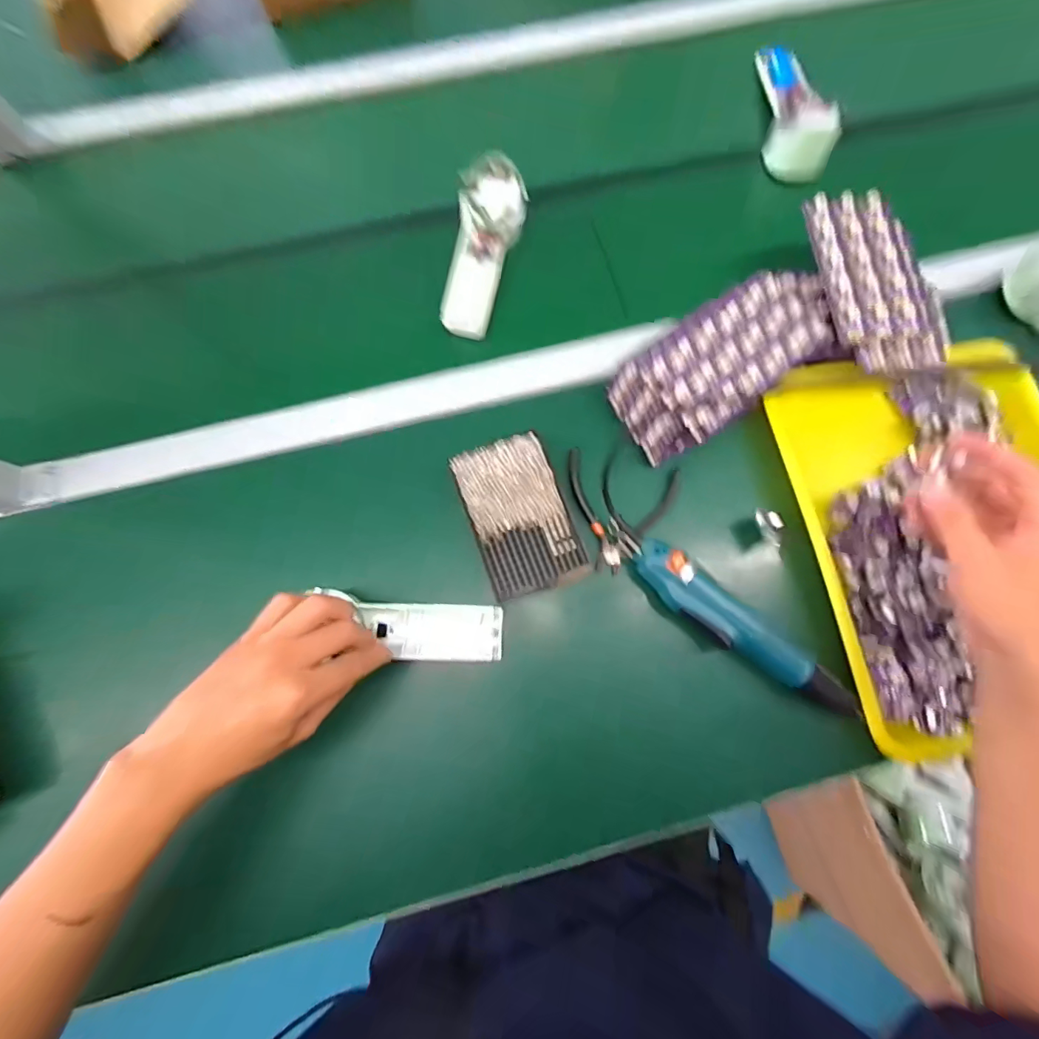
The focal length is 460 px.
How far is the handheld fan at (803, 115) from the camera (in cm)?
53.6
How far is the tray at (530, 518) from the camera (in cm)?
41.3
